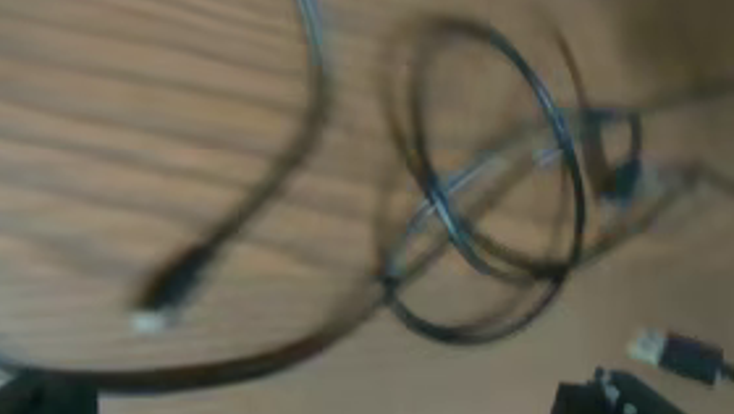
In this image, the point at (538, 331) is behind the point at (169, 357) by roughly 13 cm.
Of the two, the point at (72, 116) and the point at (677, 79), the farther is the point at (677, 79).
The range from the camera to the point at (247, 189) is 30 cm.
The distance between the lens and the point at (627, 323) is 46 cm.
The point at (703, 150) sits 49 cm from the camera.
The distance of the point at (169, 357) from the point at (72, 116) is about 9 cm.
